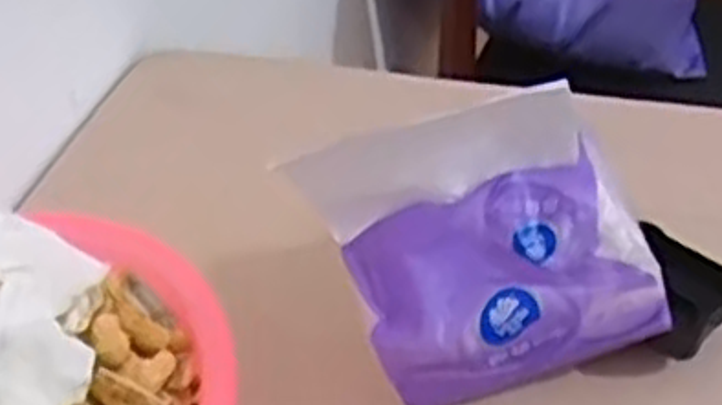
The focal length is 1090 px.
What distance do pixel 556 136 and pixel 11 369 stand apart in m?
0.231

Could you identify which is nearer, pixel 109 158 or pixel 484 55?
pixel 109 158

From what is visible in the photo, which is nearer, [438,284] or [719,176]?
[438,284]

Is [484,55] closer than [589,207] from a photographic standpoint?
No

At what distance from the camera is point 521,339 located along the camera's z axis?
46.0 cm

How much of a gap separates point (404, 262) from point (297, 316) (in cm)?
10.7

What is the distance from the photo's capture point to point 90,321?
0.446 metres

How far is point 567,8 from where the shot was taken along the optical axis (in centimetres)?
113.8

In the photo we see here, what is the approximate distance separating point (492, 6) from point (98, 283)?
750 mm

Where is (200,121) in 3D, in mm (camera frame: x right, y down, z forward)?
(-95, -48, 656)

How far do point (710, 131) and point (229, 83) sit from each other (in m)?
0.287

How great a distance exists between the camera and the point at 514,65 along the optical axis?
1180 mm

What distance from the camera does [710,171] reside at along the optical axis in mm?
592

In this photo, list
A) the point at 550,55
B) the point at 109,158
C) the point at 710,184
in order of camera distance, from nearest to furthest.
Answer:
the point at 710,184, the point at 109,158, the point at 550,55

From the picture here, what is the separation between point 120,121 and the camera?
0.671 metres

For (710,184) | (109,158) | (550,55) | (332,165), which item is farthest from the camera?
(550,55)

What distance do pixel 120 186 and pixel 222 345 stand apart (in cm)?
21.8

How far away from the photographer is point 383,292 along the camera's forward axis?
1.535ft

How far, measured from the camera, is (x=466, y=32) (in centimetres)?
108.5

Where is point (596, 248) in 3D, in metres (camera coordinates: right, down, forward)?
(0.099, 0.019, 0.455)

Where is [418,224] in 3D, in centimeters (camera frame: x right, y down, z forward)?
(2.5, 0.9, 46.5)

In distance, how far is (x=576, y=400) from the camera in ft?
1.619

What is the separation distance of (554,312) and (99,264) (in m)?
0.196
